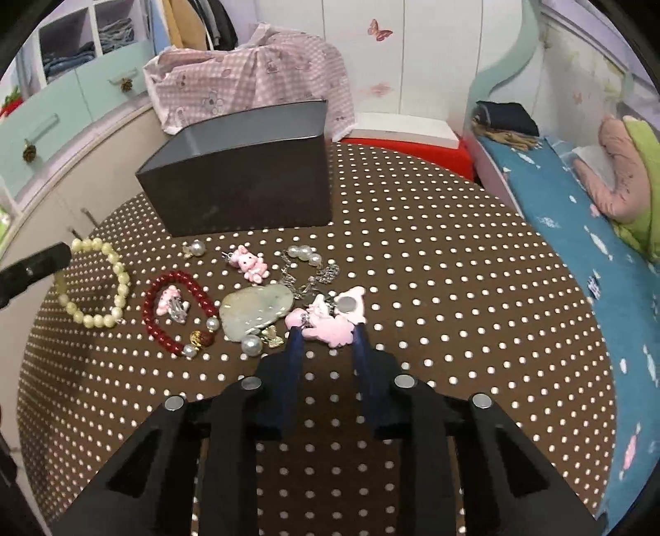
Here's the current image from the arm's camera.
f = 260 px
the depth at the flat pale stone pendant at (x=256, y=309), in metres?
Somewhere near 0.134 metres.
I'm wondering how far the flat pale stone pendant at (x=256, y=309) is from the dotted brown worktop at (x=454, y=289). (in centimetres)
The distance is about 11.6 centimetres.
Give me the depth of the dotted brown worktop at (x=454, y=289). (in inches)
I'd say 5.5 inches.
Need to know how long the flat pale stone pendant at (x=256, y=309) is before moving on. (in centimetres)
It comes to about 4.3 centimetres.
